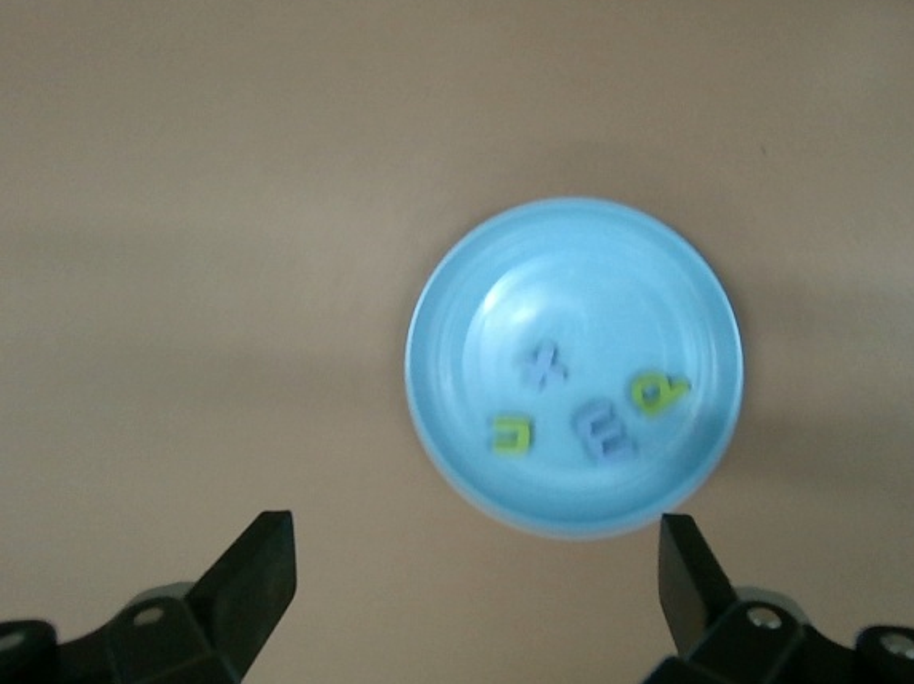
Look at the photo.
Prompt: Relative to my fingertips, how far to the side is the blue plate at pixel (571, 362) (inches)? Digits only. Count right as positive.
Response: +1.8

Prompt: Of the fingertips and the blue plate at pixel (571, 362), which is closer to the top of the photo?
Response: the blue plate at pixel (571, 362)

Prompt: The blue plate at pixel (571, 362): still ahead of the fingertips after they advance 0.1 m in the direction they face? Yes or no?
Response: yes

